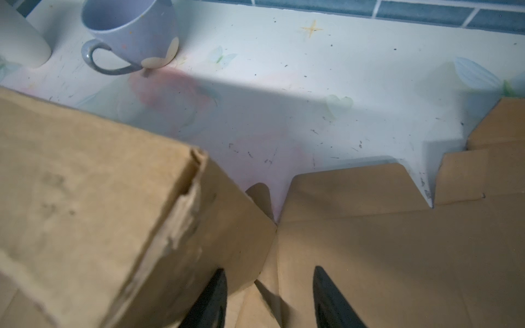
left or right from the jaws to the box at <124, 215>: left
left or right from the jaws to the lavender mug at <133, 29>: left
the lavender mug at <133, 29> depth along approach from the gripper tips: 0.224 m
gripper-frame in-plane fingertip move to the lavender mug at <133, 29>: 0.165 m to the left, 0.133 m up
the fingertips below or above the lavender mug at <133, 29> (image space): below
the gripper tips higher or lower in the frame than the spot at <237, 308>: higher
